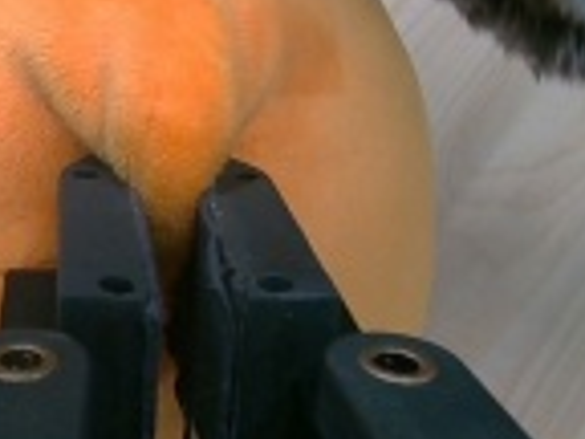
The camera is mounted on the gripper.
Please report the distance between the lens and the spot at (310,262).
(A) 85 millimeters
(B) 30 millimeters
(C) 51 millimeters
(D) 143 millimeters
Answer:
A
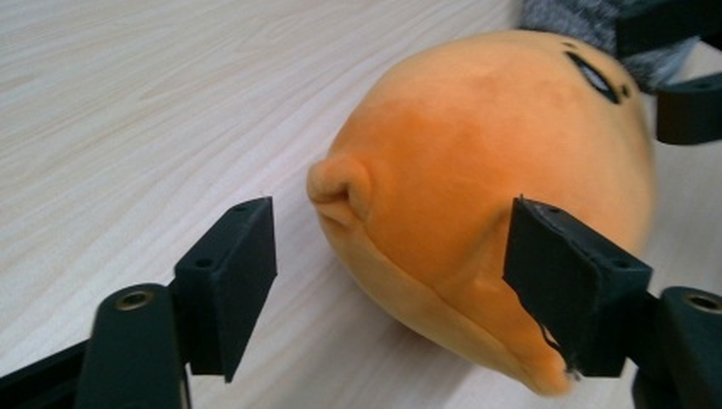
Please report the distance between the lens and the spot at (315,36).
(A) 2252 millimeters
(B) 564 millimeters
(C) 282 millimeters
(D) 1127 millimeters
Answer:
C
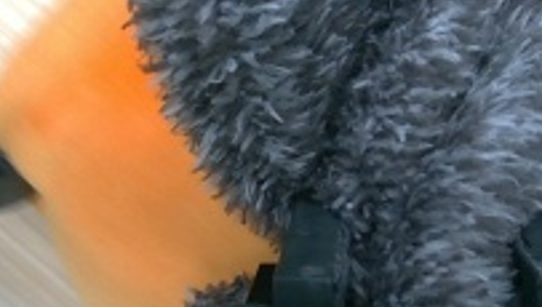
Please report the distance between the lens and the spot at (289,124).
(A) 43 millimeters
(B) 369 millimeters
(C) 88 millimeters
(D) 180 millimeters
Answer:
C
